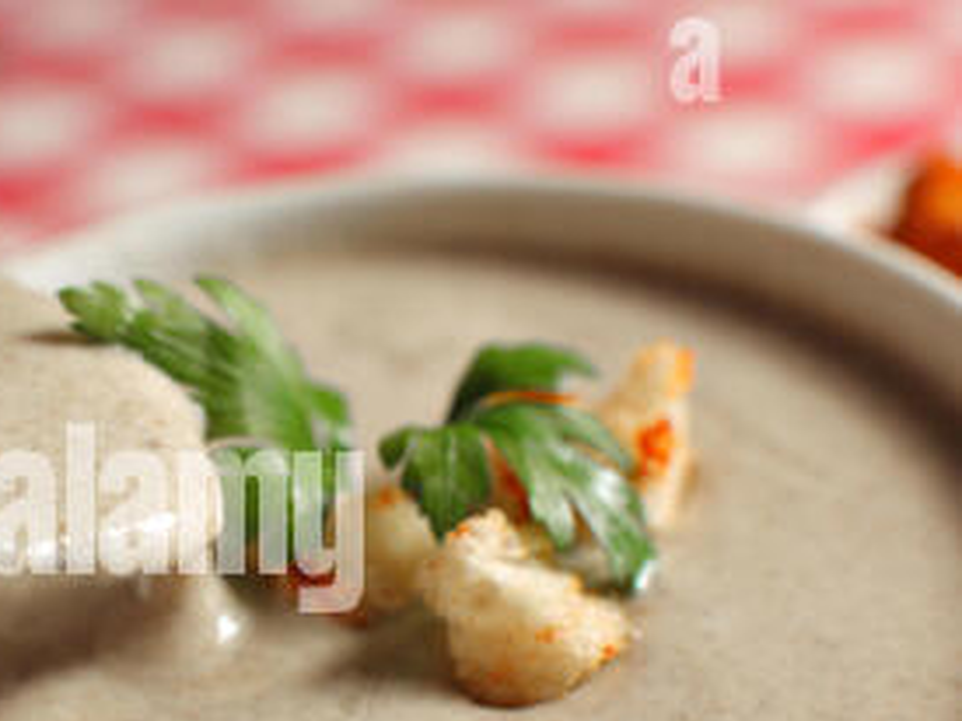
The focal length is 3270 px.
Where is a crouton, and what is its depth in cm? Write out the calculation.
Pixel: (515, 617)
Edges: (439, 551), (589, 677)
Size in the image = √((589 - 439)² + (677 - 551)²) = 196 px
Real size ≈ 1.6 cm
Distance from the camera = focal length × real size / size in the image = 3270 × 1.6 / 196 = 26.7 cm
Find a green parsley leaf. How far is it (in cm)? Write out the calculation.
Pixel: (229, 376)
Edges: (89, 285), (334, 467)
Size in the image = √((334 - 89)² + (467 - 285)²) = 305 px
Real size ≈ 2.6 cm
Distance from the camera = focal length × real size / size in the image = 3270 × 2.6 / 305 = 27.9 cm
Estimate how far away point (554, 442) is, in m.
0.277
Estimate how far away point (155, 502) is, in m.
0.263
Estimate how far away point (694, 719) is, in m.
0.261
